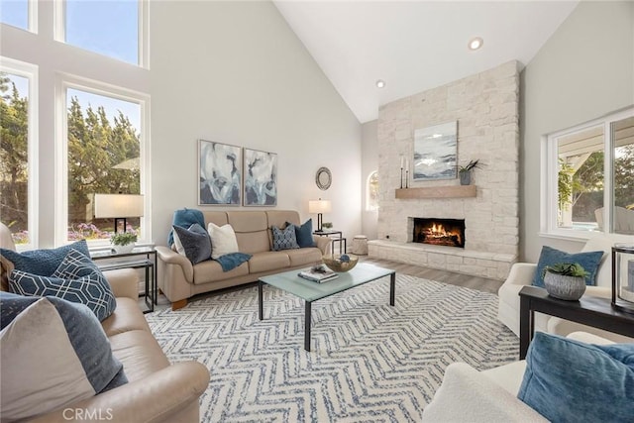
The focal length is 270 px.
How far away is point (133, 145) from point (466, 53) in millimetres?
4926

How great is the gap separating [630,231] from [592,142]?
1.17 meters

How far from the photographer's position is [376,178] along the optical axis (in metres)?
6.24

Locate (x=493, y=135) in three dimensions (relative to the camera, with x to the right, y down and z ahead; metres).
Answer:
(2.79, -1.20, 4.19)

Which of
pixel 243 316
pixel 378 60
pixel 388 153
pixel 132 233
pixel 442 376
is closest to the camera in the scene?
pixel 442 376

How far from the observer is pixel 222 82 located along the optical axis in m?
3.94

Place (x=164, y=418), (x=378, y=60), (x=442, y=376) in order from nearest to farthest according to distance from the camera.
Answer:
(x=164, y=418), (x=442, y=376), (x=378, y=60)

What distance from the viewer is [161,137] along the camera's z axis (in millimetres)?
3400

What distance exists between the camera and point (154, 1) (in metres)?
3.29

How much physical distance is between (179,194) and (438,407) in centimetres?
364

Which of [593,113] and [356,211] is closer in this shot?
[593,113]

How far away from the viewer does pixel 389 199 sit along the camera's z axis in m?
5.48

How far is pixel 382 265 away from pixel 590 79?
11.6 feet

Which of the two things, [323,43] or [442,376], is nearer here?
[442,376]

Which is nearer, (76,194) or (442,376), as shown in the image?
(442,376)

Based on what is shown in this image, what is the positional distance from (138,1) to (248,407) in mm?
4469

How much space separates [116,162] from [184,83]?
136 cm

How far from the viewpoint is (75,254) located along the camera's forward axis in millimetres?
1668

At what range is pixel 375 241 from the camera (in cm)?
538

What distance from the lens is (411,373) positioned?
1738 mm

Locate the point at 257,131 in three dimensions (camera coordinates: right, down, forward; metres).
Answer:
(-0.99, -1.32, 4.36)

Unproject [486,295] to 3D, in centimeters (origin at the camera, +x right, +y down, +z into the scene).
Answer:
(201, 100, 314)

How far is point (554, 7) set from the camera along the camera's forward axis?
3.27 meters
